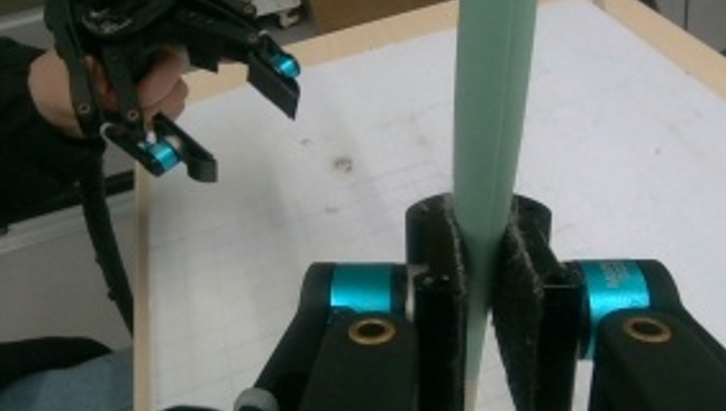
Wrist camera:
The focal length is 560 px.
Input: What distance separates the point at x=193, y=245 from the camera? Reply in plain English.
Output: The point at x=193, y=245 sits about 45.2 cm away.
Input: how much behind the point at x=637, y=407 is the point at x=442, y=258
Reply in plain English.
Output: That's about 2.8 cm.
Input: Is it more than 30 cm from the camera to the point at x=224, y=139?
Output: Yep
